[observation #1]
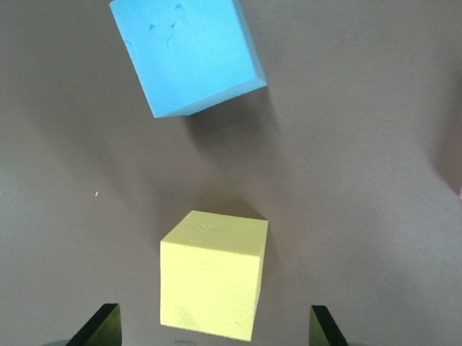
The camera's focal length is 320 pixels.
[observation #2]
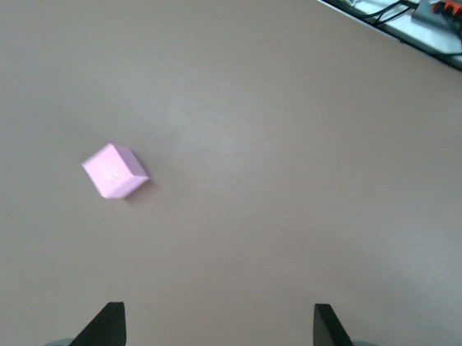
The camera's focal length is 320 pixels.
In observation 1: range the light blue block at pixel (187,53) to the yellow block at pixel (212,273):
12.0cm
